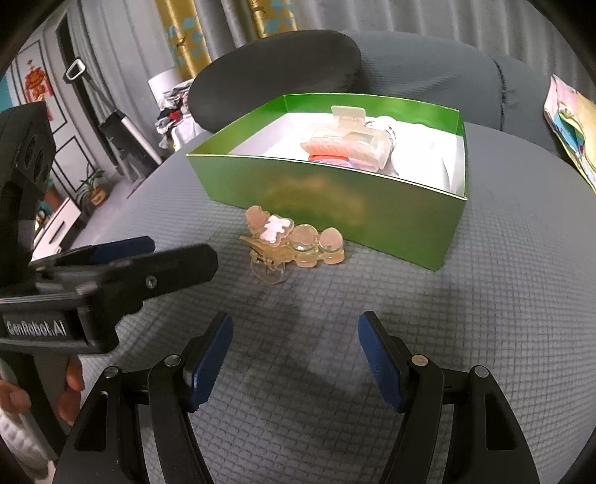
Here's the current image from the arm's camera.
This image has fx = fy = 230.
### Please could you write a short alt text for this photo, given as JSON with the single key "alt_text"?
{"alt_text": "Black gripper jaws over a grey quilted cover, with a decorative clip and an open green box nearby"}

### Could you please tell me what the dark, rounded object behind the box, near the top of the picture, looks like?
A dark grey rounded cushion

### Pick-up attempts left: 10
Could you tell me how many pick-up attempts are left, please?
10 attempts

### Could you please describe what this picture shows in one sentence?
A gripper's dark jaws reach over a grey quilted surface towards a translucent hair clip with a white bear-shaped decoration, beside an open green box with a few items inside, with a room visible behind.

### Give me the range from the camera to the point at (281, 404). Answer in a sentence.
I'd say 4.6 in.

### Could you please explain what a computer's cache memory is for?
Cache memory keeps frequently used data close to the processor so that it can be reached more quickly.

